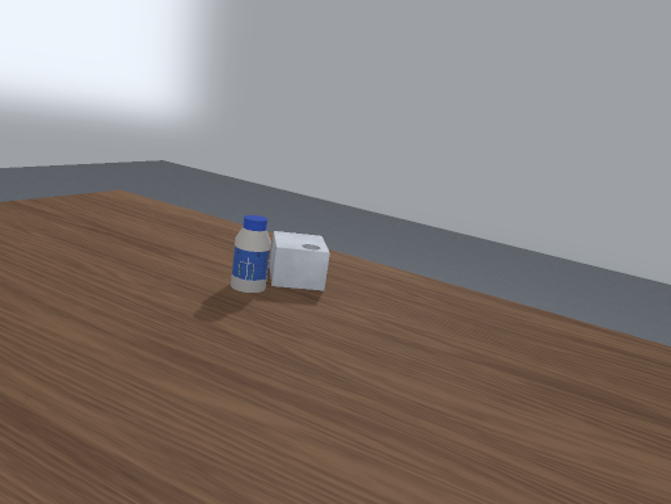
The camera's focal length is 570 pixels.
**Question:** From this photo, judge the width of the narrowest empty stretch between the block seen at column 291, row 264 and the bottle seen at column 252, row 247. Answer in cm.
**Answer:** 1 cm

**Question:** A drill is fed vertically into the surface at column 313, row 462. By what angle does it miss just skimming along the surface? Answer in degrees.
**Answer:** 90°

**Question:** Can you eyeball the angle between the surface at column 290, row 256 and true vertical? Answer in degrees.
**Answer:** 1°

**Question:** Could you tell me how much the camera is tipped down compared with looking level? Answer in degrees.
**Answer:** 16°

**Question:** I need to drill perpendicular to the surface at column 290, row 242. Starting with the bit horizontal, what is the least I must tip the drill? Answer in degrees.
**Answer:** 89°

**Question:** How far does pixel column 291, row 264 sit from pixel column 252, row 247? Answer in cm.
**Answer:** 7 cm

